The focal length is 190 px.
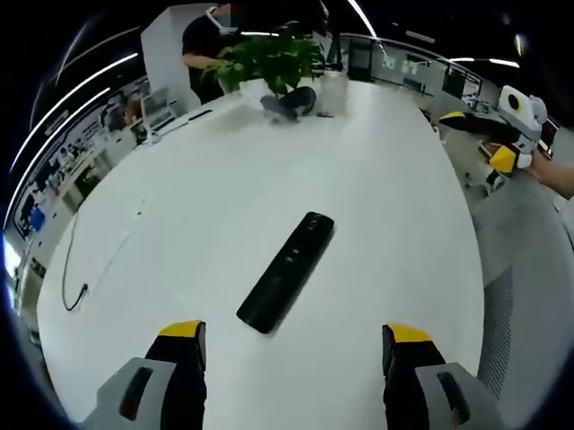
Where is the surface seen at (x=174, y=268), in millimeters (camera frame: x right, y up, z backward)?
(-163, -48, -211)

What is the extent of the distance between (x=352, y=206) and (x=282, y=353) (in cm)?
20.5

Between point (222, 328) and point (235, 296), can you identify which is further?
point (235, 296)

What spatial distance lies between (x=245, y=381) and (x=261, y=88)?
65.5 cm

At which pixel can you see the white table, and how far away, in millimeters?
[205, 196], 289 millimeters

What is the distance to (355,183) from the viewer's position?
288mm

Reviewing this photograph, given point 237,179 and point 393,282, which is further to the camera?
point 237,179

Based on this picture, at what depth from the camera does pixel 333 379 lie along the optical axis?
13.4 cm

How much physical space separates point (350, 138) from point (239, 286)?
381mm

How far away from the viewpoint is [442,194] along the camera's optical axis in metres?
0.268

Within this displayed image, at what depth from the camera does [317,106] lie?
487 mm

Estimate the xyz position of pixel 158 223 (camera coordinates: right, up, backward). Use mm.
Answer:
(-239, 15, -262)

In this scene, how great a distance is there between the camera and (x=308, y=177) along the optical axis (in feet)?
0.983

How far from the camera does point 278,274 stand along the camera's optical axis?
0.620 ft

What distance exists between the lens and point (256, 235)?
236mm

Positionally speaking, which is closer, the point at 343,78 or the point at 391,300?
the point at 391,300

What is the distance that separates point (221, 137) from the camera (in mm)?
436

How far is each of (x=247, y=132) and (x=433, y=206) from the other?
459mm
